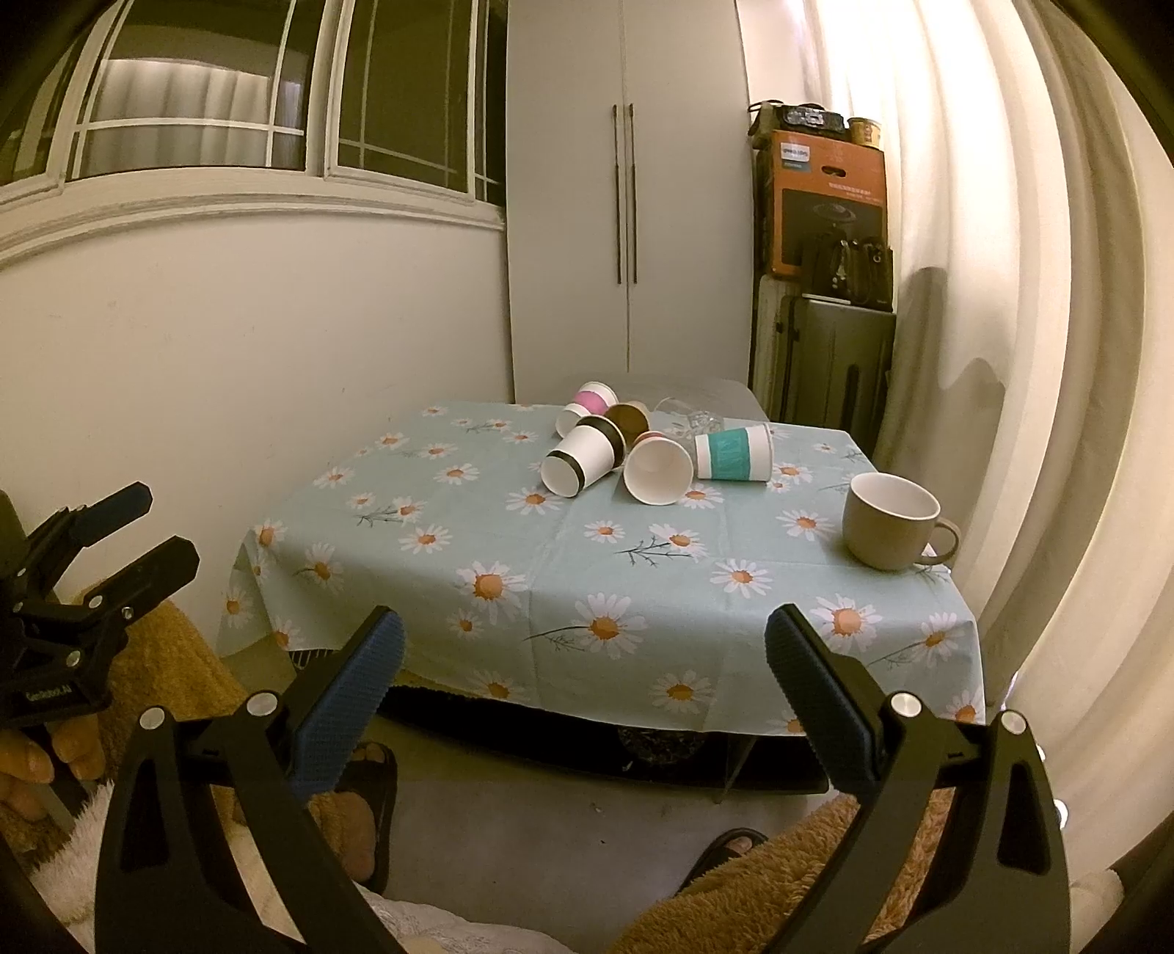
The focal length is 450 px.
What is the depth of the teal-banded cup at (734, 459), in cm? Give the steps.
True size ≈ 6.0 cm
Edge pixels: (732, 429), (736, 480)
Apparent size = sqrt((736 - 732)^2 + (480 - 429)^2) = 51 px
Depth = focal length * true size / apparent size = 450 * 6.0 / 51 = 52.9 cm
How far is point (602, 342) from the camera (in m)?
1.794
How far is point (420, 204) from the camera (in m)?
1.102
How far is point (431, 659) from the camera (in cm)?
43.1
